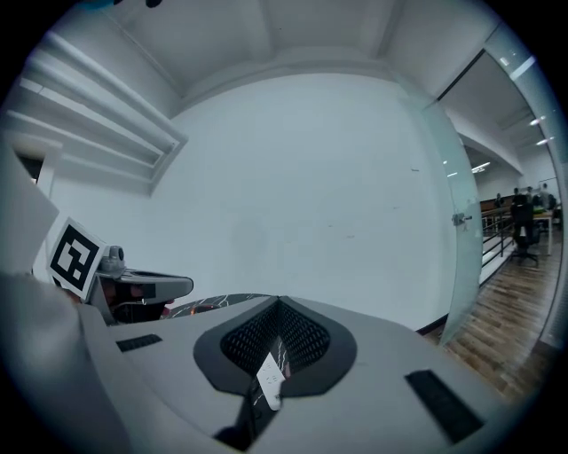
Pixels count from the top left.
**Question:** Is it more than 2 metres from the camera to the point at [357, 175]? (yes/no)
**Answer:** No.

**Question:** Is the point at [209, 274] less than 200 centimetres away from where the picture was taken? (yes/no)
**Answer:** Yes.

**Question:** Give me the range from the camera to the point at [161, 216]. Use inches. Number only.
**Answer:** 32.2

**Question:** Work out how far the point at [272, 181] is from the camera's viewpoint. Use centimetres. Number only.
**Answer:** 77.1

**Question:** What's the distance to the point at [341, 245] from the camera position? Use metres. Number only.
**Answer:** 0.736

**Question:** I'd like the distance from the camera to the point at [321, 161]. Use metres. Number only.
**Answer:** 0.748

